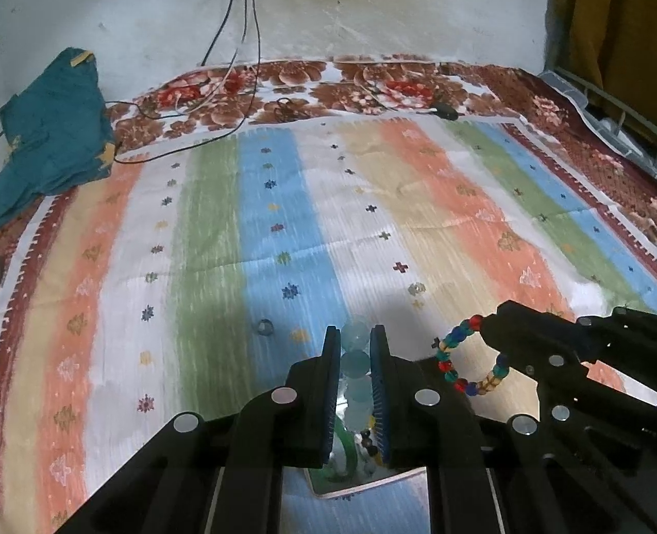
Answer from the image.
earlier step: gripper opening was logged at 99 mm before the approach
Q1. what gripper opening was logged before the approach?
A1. 99 mm

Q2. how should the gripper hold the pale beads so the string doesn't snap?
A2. grip lightly and lift slowly

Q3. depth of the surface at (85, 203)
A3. 50.2 centimetres

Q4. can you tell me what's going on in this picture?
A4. a black two-fingered gripper is holding a string of pale round beads over a colourful striped bedcover, with a multicoloured beaded loop by its right side, a teal cloth and some dark cables further back.

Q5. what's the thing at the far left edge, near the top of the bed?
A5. it's a crumpled teal cloth with some yellowish patches.

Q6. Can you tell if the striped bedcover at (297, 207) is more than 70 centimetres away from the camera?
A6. nope

